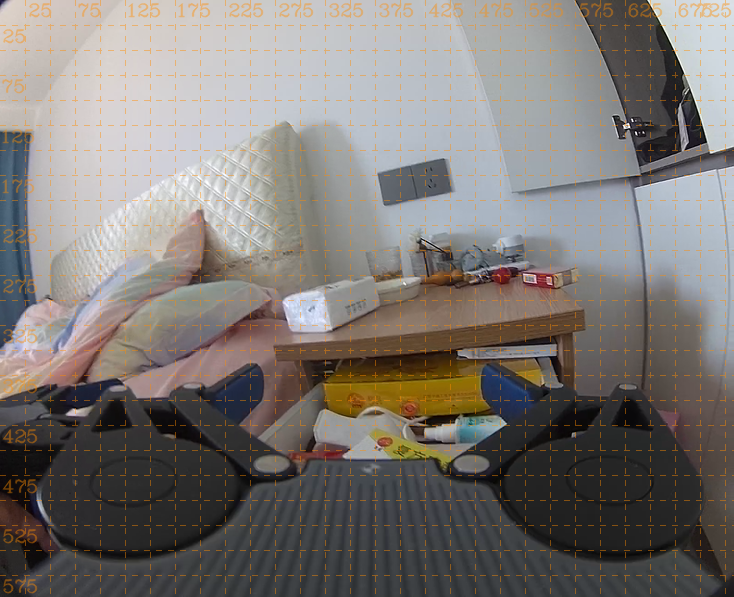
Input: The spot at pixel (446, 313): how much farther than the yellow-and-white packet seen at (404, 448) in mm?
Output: approximately 148mm
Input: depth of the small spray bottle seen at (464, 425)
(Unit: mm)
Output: approximately 339mm
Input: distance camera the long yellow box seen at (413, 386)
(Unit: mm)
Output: approximately 389mm
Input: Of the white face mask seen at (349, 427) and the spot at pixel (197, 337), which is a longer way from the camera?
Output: the spot at pixel (197, 337)
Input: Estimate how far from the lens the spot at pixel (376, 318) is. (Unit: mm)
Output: approximately 496mm
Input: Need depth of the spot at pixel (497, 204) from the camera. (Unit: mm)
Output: approximately 739mm
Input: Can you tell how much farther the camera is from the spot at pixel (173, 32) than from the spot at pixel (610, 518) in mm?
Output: approximately 895mm
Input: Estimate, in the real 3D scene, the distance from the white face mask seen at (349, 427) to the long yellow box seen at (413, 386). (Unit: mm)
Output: approximately 90mm
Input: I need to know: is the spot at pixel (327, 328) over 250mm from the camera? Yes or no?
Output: yes
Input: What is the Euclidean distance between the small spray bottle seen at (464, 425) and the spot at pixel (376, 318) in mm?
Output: approximately 210mm
